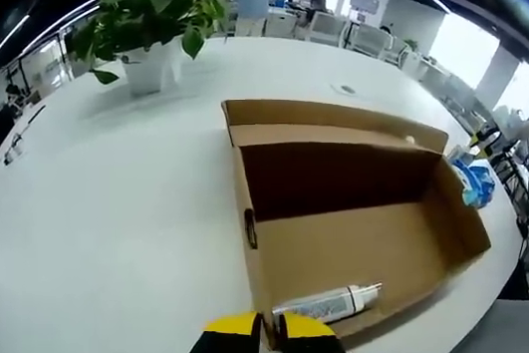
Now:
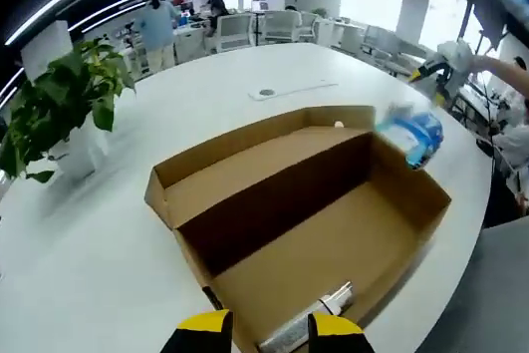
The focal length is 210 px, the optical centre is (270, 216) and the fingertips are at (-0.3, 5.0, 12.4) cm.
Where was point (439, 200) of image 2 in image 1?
[480, 243]
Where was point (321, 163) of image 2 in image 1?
[390, 158]
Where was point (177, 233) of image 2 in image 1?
[238, 153]
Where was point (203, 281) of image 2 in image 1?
[248, 203]
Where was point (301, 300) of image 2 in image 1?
[331, 279]
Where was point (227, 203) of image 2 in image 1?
[294, 152]
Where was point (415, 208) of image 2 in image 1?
[454, 244]
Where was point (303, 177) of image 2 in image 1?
[367, 167]
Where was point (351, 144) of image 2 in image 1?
[418, 157]
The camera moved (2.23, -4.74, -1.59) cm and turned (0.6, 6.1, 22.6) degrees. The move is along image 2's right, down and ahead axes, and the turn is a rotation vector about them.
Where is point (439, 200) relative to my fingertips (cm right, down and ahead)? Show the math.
Match in image 1: (480, 243)
Lens distortion: too large to triangulate
Depth ≈ 21.4 cm
Right of the camera ≈ 22.7 cm
Down from the camera ≈ -2.0 cm
From the fingertips = (right, down, depth) − fingertips = (22.7, -2.0, 21.4) − (-0.3, 5.0, 12.4) = (23.0, -7.0, 9.0) cm
Between the fingers? no
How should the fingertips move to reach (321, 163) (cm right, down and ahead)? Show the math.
Match in image 1: (390, 158)
Lens distortion: too large to triangulate
Depth ≈ 24.3 cm
Right of the camera ≈ 6.1 cm
Down from the camera ≈ -6.4 cm
From the fingertips = (right, down, depth) − fingertips = (6.1, -6.4, 24.3) − (-0.3, 5.0, 12.4) = (6.4, -11.4, 11.9) cm
Between the fingers? no
